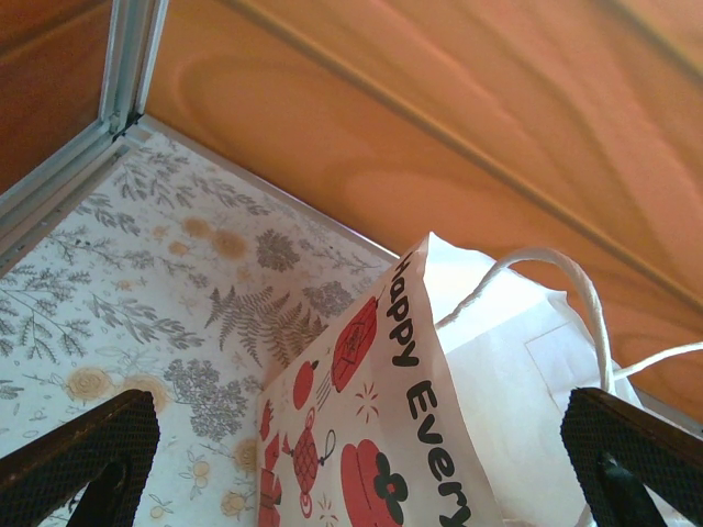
Query: In the left-right direction, how far is the bag at 369,439 from the fingers (meters)? Number only. Use signs: + is right.
Result: 0.006
Query: Gripper frame: the bag at 369,439's up/down offset from the tool axis (meters)? Number only. Positive means up.
Result: -0.101
Query: How far in the gripper's pointing direction does the bag at 369,439 lie beyond the fingertips (meters)? Number only.
Result: 0.080
